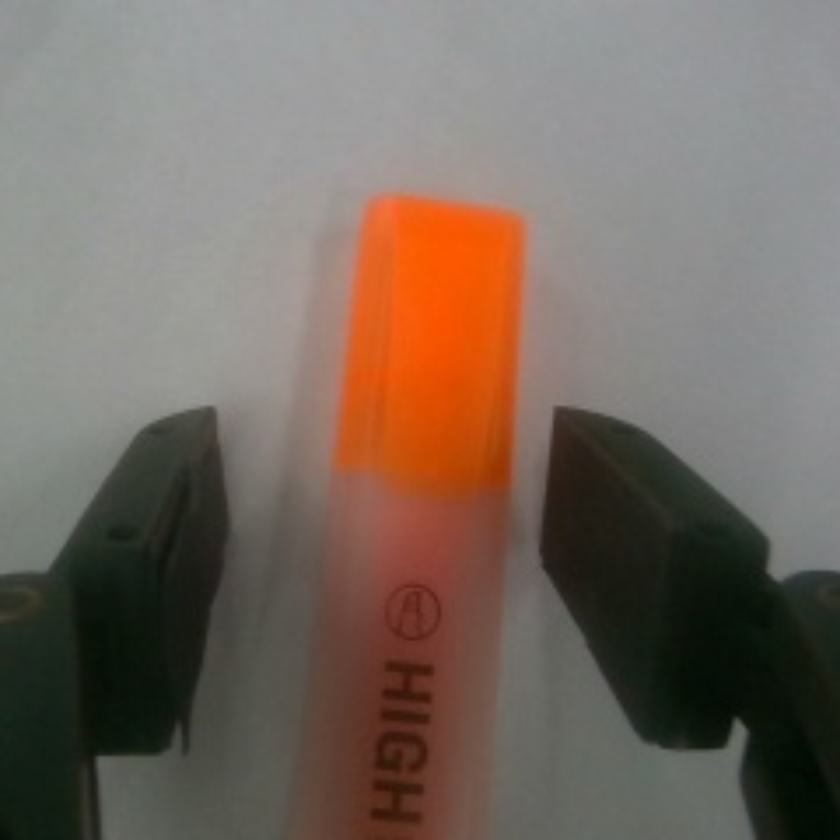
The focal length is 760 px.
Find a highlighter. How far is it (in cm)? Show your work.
Pixel: (400, 691)
Edge pixels: (329, 516), (507, 527)
Apparent size = sqrt((507 - 329)^2 + (527 - 516)^2) = 178 px
Physical size: about 2.4 cm
Distance = focal length * physical size / apparent size = 760 * 2.4 / 178 = 10.2 cm
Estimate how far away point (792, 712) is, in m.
0.06
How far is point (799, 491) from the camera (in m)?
0.12
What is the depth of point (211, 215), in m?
0.12
